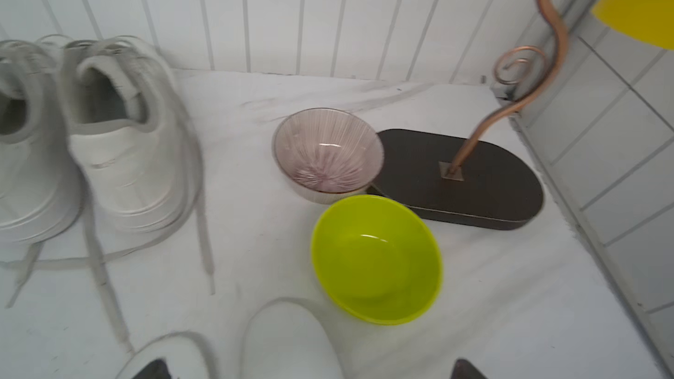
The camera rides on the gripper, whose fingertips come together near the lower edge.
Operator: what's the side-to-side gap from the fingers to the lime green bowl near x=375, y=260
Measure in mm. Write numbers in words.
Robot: right: sixty-three millimetres
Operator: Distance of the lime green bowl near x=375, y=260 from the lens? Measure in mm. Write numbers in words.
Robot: three hundred ten millimetres
